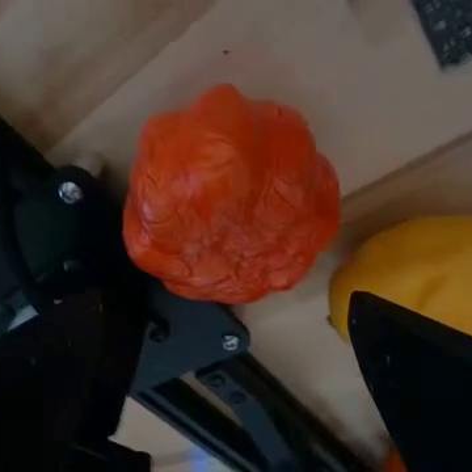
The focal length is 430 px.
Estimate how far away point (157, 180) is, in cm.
12.7
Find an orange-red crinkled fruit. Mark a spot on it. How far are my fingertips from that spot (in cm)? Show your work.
Where the fingertips would meet: pixel (232, 314), depth ≈ 11.0 cm
Orange-red crinkled fruit: pixel (228, 194), depth ≈ 12.2 cm
Ahead = object depth - fingertip depth = 12.2 - 11.0 = 1.2 cm
Right of the fingertips ≈ 0.0 cm
Down from the fingertips ≈ -3.2 cm
Distance = sqrt(ahead^2 + right^2 + down^2) = sqrt(1.2^2 + 0.0^2 + (-3.2)^2) = 3.4 cm
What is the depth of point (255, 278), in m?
0.145
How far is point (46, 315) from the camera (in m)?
0.088
